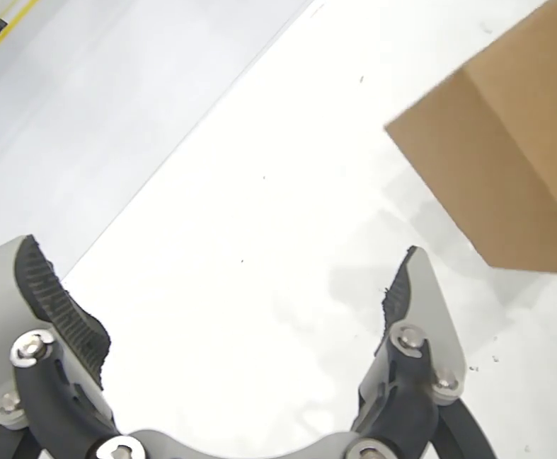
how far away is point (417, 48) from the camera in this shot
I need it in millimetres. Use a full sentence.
The depth of point (417, 48) is 446 millimetres.
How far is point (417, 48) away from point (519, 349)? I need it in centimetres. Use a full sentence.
From point (417, 48) to point (519, 349) it is 36.4 centimetres.
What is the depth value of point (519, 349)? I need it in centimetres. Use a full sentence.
In this image, the depth of point (519, 349) is roughly 31.9 centimetres.
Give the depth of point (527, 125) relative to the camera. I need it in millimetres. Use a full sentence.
In camera coordinates, point (527, 125) has a depth of 161 millimetres.
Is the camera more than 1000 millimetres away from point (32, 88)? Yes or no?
yes
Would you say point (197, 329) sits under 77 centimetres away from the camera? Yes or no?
yes
